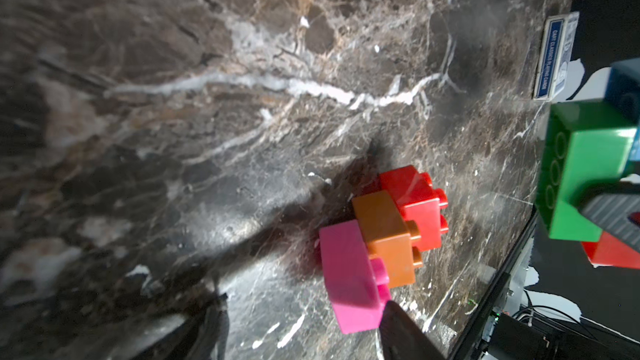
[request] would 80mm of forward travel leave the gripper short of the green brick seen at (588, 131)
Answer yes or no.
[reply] no
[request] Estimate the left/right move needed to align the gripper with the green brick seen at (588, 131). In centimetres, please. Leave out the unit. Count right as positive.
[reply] 12.7
